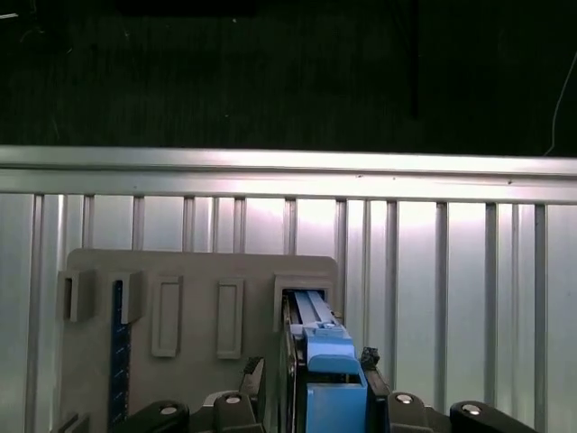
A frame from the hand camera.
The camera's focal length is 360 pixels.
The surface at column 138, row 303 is 16 millimeters above the table.
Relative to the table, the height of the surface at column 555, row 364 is 0 millimeters.
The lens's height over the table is 277 millimeters.
